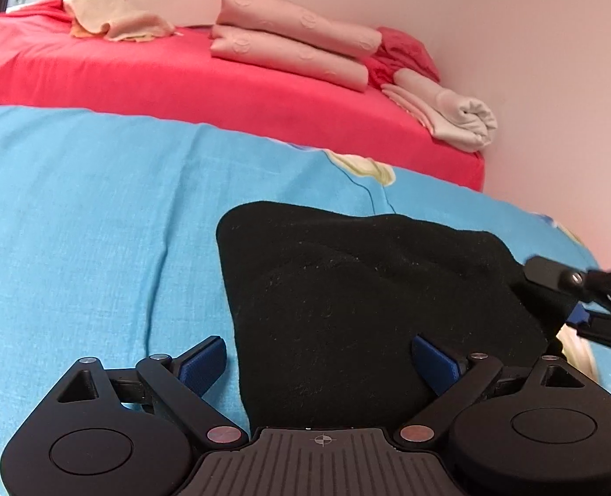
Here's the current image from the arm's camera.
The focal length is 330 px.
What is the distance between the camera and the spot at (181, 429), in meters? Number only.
0.065
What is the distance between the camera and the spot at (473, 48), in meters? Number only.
1.082
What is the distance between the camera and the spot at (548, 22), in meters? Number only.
0.722
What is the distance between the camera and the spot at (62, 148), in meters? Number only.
0.233
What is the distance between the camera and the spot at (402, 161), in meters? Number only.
0.886
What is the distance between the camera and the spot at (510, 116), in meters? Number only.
0.930
